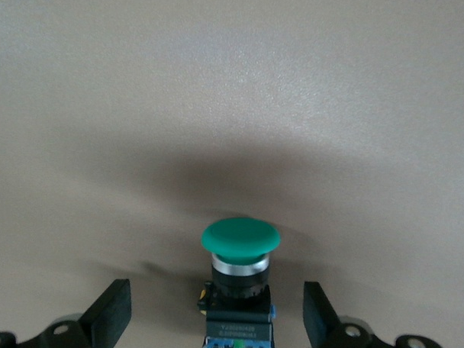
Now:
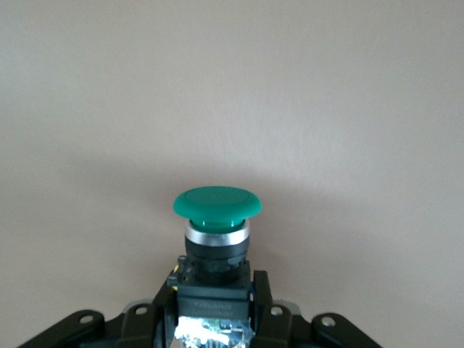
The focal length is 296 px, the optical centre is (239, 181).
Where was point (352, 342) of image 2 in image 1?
on the gripper
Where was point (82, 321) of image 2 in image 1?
on the gripper
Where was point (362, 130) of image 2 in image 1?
[447, 25]
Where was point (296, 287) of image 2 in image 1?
[334, 264]
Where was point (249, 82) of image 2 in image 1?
out of view
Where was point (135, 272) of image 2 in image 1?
[105, 243]
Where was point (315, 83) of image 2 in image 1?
out of view
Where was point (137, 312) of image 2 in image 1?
on the gripper
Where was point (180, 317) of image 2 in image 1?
moved
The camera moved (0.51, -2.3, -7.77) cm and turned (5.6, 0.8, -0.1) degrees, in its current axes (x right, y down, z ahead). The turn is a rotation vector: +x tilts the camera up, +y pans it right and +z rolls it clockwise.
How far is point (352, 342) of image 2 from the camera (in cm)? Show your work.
In image 1: it moves with the camera, so can't triangulate
Depth by eye ~ 9.8 cm
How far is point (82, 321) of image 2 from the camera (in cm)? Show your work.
In image 1: it moves with the camera, so can't triangulate
Depth by eye ~ 10.7 cm
